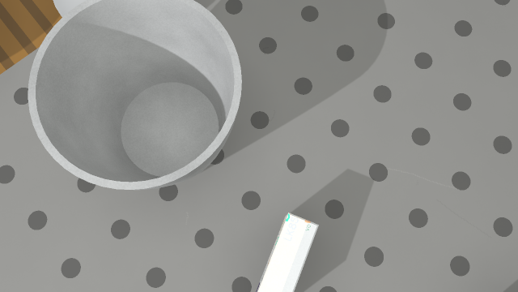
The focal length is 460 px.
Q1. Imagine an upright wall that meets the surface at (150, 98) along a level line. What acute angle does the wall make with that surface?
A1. about 90°

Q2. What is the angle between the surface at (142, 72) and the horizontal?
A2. about 79°

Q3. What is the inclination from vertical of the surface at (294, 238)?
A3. about 90°

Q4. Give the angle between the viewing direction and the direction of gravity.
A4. about 12°

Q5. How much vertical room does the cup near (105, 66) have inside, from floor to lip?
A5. about 0.082 m

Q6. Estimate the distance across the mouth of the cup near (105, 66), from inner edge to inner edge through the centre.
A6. about 0.089 m

